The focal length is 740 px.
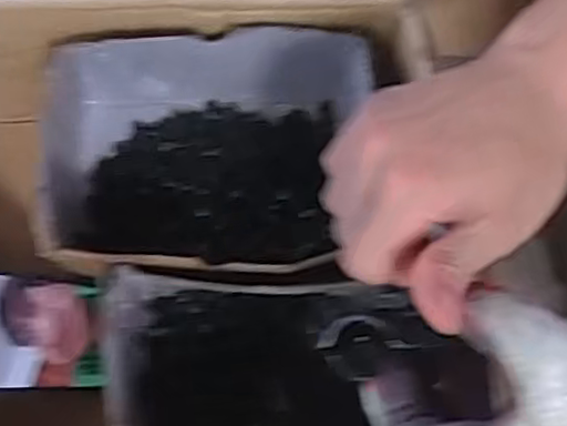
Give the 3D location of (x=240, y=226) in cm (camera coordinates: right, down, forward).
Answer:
(-3.0, 0.9, 50.8)

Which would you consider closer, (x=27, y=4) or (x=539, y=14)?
(x=539, y=14)

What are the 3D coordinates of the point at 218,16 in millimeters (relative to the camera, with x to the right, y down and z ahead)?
(-42, -129, 471)

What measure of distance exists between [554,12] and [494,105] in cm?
6.3

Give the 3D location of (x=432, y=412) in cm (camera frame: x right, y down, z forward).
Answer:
(6.2, 8.3, 33.1)

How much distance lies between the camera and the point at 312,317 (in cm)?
50.1

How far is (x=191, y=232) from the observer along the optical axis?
19.79 inches

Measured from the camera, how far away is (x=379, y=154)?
1.090 ft

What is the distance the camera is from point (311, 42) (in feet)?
1.60

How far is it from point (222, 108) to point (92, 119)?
0.323 ft

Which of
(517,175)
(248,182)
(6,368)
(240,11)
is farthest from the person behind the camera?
(248,182)

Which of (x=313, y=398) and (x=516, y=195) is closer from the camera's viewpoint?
(x=516, y=195)

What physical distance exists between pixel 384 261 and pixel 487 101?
0.08 m

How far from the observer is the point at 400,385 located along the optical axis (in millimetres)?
338

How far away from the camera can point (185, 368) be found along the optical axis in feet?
1.58

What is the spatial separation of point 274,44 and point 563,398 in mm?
285

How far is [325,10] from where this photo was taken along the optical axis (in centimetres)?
47.2

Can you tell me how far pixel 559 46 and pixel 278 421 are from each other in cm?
28.3

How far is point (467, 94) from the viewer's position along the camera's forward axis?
0.34 metres

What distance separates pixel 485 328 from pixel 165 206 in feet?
0.86

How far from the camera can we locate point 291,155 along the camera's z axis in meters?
0.54

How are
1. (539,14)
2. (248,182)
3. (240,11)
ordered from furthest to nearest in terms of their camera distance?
1. (248,182)
2. (240,11)
3. (539,14)

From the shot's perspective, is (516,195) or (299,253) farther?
(299,253)
